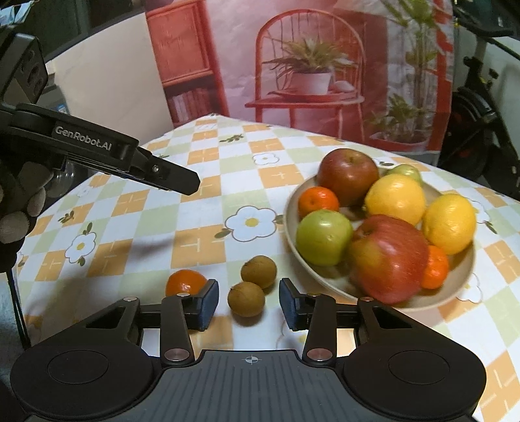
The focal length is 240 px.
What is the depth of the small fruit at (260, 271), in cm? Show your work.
True size ≈ 2.7 cm
Endpoints: (243, 264), (275, 277)
Apparent size = √((275 - 243)² + (277 - 264)²) = 35 px
Depth = focal length × true size / apparent size = 240 × 2.7 / 35 = 18.5 cm
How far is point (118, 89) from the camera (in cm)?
92.3
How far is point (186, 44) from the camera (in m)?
0.614
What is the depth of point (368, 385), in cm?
4.2
